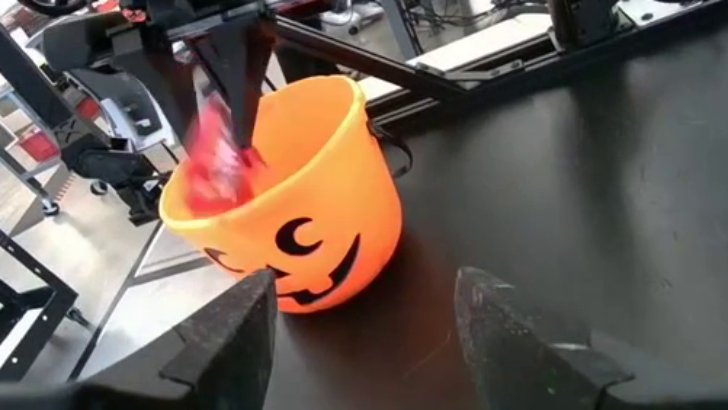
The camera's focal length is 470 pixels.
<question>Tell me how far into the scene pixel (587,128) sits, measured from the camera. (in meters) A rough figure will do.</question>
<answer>Approximately 0.4 m</answer>
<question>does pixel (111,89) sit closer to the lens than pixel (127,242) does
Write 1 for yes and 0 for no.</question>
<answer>1</answer>
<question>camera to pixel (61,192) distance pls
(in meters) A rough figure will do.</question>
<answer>Approximately 3.7 m</answer>
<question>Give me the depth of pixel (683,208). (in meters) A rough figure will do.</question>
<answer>Approximately 0.3 m</answer>
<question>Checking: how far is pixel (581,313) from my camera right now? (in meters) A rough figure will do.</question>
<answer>Approximately 0.3 m</answer>
